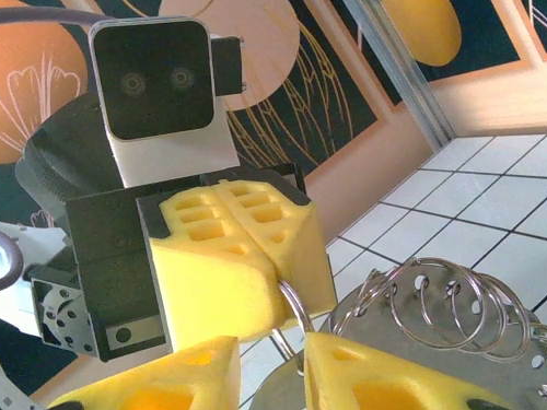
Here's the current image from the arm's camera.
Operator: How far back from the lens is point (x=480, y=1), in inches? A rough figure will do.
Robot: 24 inches.
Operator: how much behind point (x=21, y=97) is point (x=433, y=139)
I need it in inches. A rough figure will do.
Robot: 8 inches.
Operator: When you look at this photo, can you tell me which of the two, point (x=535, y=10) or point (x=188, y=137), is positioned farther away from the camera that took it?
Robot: Point (x=535, y=10).
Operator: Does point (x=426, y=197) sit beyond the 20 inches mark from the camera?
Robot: Yes.
